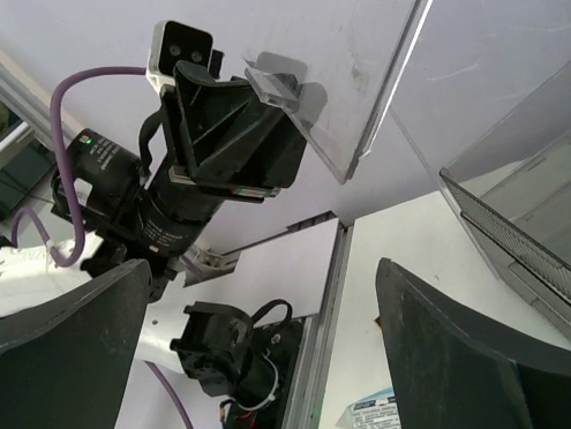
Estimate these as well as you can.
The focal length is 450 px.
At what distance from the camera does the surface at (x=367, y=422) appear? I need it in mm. Roughly 397 mm from the viewpoint.
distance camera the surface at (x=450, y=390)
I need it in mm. Estimated at 87 mm.
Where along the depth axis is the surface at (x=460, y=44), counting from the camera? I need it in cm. I'd estimate 52.0 cm.
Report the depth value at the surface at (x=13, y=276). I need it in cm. 45.4 cm, roughly.
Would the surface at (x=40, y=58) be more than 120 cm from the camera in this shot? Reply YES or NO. NO.
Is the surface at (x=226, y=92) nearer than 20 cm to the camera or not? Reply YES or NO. NO.
